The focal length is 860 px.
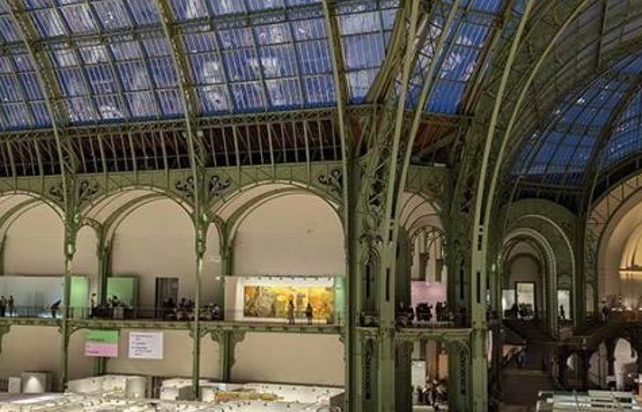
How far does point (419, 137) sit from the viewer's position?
43.0 m

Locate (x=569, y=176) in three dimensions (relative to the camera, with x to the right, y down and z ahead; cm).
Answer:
(1781, -215, 6285)

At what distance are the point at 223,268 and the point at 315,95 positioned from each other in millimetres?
11331

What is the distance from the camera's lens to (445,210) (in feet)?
142

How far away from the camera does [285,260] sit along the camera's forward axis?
46.3 m

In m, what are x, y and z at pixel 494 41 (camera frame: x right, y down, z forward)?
(7.52, -7.18, 37.79)

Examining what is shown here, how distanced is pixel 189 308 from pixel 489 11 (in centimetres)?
2145

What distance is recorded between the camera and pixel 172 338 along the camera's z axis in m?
47.4

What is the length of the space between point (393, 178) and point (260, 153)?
9229 mm

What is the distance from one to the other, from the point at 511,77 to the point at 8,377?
3263 cm

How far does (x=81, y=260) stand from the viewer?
50.0 m

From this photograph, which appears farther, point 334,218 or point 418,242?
point 418,242

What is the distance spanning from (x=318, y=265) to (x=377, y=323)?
718 centimetres

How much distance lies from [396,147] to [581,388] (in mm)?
28857

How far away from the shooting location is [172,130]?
43344 millimetres

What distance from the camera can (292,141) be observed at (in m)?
42.7

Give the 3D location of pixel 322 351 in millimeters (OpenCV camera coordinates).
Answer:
(57, 7528, 44955)

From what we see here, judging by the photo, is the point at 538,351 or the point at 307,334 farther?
the point at 538,351

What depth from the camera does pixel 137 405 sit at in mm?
32612

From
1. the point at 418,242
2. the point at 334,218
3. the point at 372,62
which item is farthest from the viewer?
the point at 418,242

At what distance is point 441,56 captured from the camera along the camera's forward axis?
38805 millimetres

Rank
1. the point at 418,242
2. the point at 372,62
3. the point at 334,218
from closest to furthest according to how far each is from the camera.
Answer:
the point at 372,62 < the point at 334,218 < the point at 418,242
